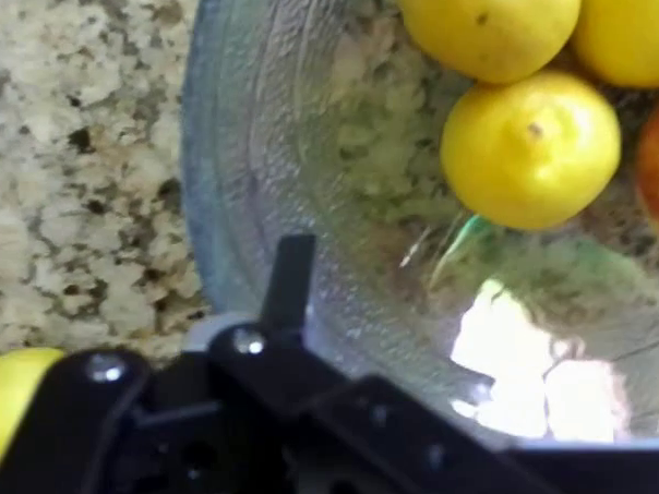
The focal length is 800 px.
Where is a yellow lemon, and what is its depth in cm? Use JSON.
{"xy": [529, 142], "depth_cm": 26.7}
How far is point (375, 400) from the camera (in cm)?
9.4
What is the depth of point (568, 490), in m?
0.09
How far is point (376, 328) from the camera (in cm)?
30.8
